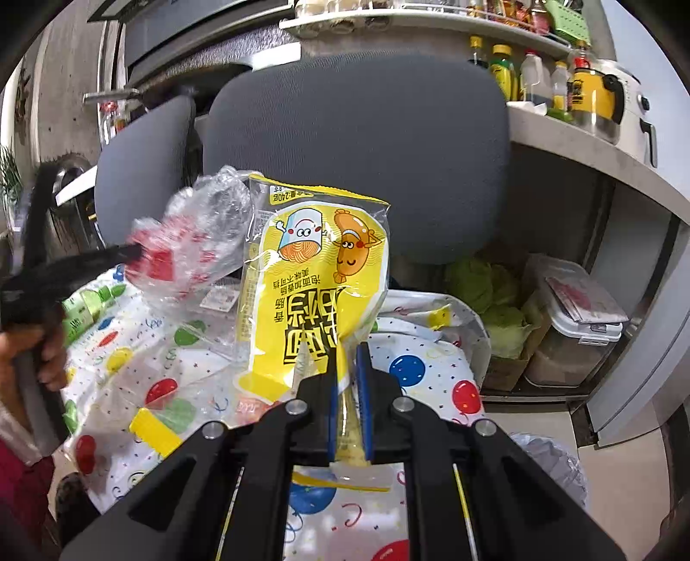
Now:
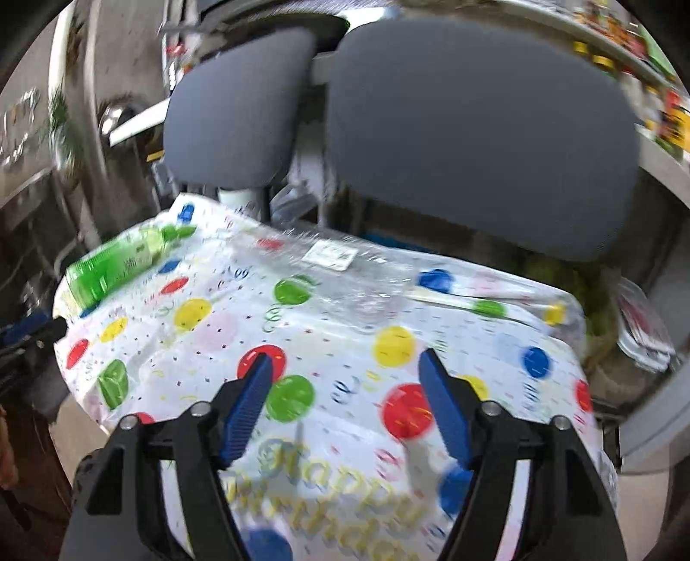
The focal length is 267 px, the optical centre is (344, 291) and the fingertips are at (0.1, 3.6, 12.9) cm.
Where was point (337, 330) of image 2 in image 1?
[216, 362]
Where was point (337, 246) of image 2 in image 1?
[227, 290]
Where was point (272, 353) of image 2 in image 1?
[168, 384]
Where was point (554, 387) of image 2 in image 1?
[428, 393]
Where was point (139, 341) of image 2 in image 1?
[83, 384]
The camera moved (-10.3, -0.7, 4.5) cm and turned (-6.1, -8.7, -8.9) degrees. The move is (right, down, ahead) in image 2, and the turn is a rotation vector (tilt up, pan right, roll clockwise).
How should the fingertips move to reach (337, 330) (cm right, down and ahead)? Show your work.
Same point in image 1: (216, 362)
Lens distortion: too large to triangulate
Depth ≈ 25.1 cm
Right of the camera = (x − centre x) × depth ÷ focal length = (337 − 344) × 25.1 ÷ 267 = -0.7 cm
Down from the camera = (y − centre y) × depth ÷ focal length = (330 − 291) × 25.1 ÷ 267 = 3.7 cm
Offset = (right, down, depth) − fingertips = (-0.7, 3.7, 25.1) − (0.1, 3.6, 12.9) = (-0.8, 0.1, 12.2) cm
Between the fingers? no
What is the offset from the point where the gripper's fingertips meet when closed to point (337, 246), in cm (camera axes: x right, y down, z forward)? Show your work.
Same point in image 1: (227, 290)
Lens distortion: too large to triangulate
Depth ≈ 35.7 cm
Right of the camera = (x − centre x) × depth ÷ focal length = (337 − 344) × 35.7 ÷ 267 = -0.9 cm
Down from the camera = (y − centre y) × depth ÷ focal length = (246 − 291) × 35.7 ÷ 267 = -6.0 cm
Offset = (right, down, depth) − fingertips = (-0.9, -6.0, 35.7) − (0.1, 3.6, 12.9) = (-1.0, -9.6, 22.8) cm
Between the fingers? no
